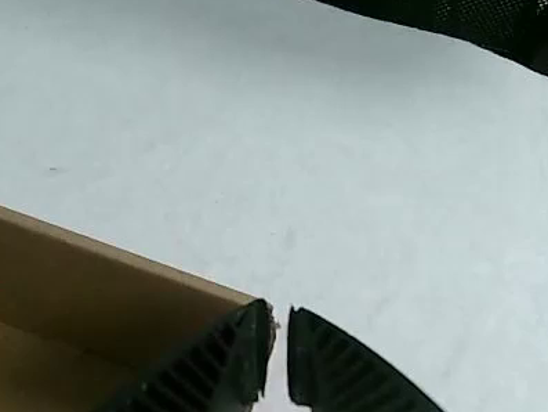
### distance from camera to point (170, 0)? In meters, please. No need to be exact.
0.34 m from the camera.

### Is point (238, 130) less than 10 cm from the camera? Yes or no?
no

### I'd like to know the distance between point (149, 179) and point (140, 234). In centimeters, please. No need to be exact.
3 cm

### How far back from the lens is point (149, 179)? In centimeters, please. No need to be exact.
25 cm or so.

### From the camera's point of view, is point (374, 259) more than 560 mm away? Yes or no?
no

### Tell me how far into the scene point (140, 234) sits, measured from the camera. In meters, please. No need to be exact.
That's 0.23 m.

